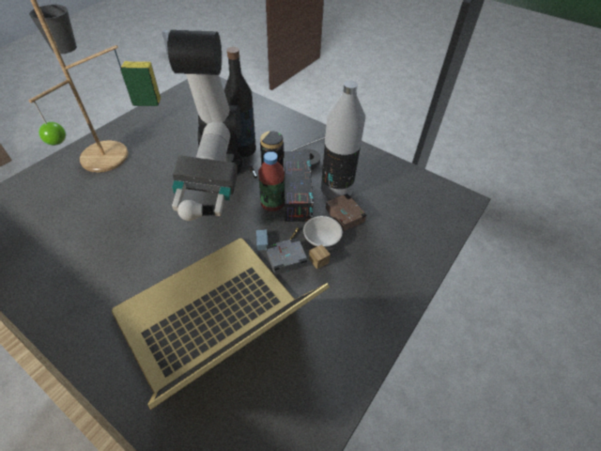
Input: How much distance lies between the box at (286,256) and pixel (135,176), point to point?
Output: 51.0cm.
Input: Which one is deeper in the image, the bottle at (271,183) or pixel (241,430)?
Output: The bottle at (271,183).
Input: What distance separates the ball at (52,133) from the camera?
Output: 94.5cm.
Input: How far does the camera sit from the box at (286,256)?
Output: 90.2cm.
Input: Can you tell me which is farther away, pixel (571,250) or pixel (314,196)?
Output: Pixel (571,250).
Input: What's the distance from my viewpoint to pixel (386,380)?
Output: 168.0cm.
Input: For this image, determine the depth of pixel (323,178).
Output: 103.3cm.
